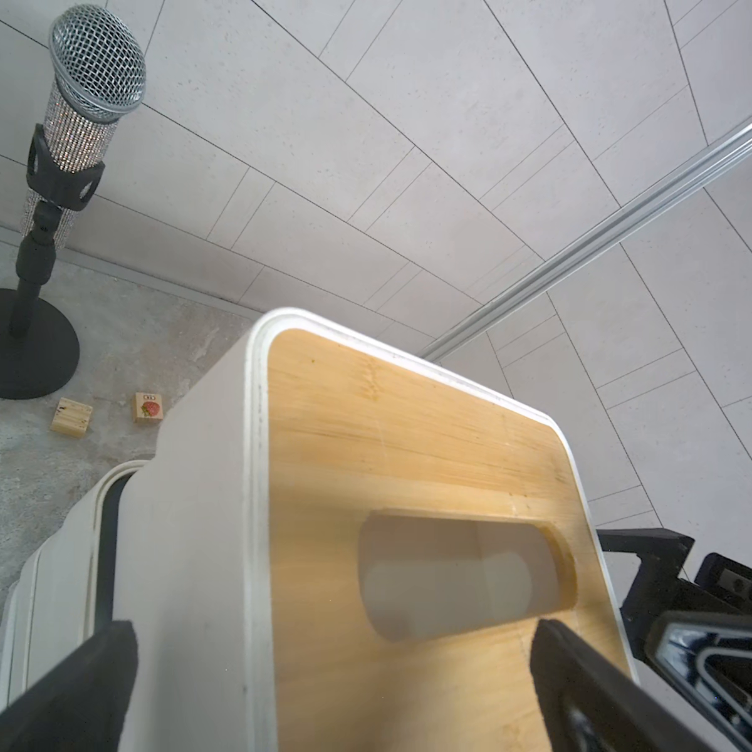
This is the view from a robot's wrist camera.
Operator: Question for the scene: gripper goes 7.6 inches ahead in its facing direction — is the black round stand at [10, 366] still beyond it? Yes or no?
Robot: yes
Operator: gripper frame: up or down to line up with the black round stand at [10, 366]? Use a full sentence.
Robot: For pointing at the black round stand at [10, 366], the required vertical shift in the gripper's own frame is down.
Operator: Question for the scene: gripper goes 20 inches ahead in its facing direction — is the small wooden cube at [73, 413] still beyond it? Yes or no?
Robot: no
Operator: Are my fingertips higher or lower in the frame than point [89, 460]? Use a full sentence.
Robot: In the frame, the fingertips appear lower than point [89, 460].
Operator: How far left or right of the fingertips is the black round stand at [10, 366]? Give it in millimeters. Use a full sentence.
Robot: In the left-right direction, the black round stand at [10, 366] is displaced from the claw by 312 millimeters left.
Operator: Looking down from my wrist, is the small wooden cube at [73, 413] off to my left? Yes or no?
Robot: yes
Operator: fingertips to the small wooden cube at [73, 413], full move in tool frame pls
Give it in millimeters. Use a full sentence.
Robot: In the gripper's frame, the offset from the fingertips to the small wooden cube at [73, 413] is 263 millimeters left, 117 millimeters down and 304 millimeters forward.
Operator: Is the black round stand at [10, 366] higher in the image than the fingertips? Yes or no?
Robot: Yes.
